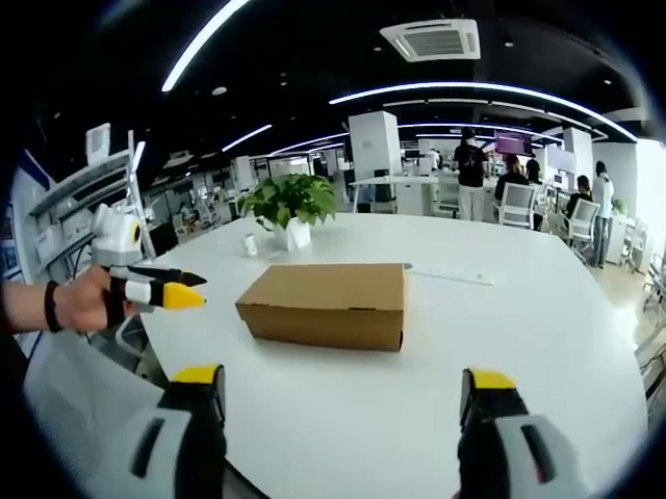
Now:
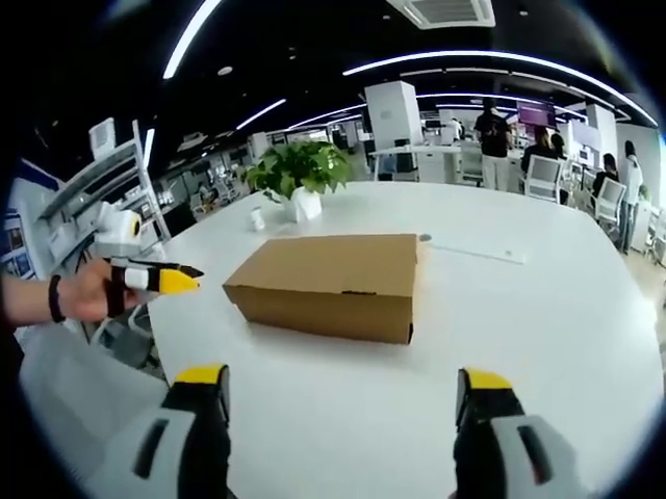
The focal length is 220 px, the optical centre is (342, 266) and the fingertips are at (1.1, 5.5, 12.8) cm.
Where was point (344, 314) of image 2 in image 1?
[347, 328]
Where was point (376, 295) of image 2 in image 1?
[376, 310]
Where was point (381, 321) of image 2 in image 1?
[380, 333]
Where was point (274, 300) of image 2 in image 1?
[285, 317]
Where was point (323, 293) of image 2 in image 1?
[331, 310]
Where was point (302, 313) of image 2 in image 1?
[309, 327]
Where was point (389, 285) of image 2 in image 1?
[386, 303]
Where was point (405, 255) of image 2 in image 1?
[396, 279]
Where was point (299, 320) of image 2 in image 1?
[305, 334]
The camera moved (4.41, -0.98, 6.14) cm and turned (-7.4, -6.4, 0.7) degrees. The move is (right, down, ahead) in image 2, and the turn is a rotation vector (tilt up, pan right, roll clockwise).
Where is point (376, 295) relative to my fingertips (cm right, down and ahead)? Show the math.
In image 1: (376, 310)
Lens distortion: small
Without the rotation = (376, 310) rotated by (7.4, 6.4, -0.7) degrees = (401, 281)
Disparity in x = 401 - 376 = 25 px
Pixels from centre = 401 - 342 = 59 px
Depth = (focal length · move right - pixels from centre · move ahead) / disparity = (220 · 4.41 - 59 · 6.14) / 25 = (970.2 - 362.26) / 25 = 607.94 / 25 = 24.3 cm
Right of the camera = (x - centre x) · depth / focal length = (376 - 342) · 24.3 / 220 = 3.8 cm
Down from the camera = (y - centre y) · depth / focal length = (295 - 266) · 24.3 / 220 = 3.2 cm
From the fingertips = (right, down, depth) - fingertips = (3.8, 3.2, 24.3) - (1.1, 5.5, 12.8) = (2.7, -2.3, 11.5) cm
Is that point where the fingertips would close? no
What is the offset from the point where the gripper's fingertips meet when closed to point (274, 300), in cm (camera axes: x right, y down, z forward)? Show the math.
In image 1: (285, 317)
Lens distortion: small
Without the rotation = (285, 317) rotated by (7.4, 6.4, -0.7) degrees = (312, 287)
Disparity in x = 312 - 274 = 38 px
Pixels from centre = 312 - 342 = -30 px
Depth = (focal length · move right - pixels from centre · move ahead) / disparity = (220 · 4.41 - (-30) · 6.14) / 38 = (970.2 - (-184.2)) / 38 = 1154.4 / 38 = 30.4 cm
Right of the camera ≈ -9.8 cm
Down from the camera ≈ 4.9 cm
From the fingertips = (right, down, depth) - fingertips = (-9.8, 4.9, 30.4) - (1.1, 5.5, 12.8) = (-10.9, -0.6, 17.6) cm
Is that point where the fingertips would close? no
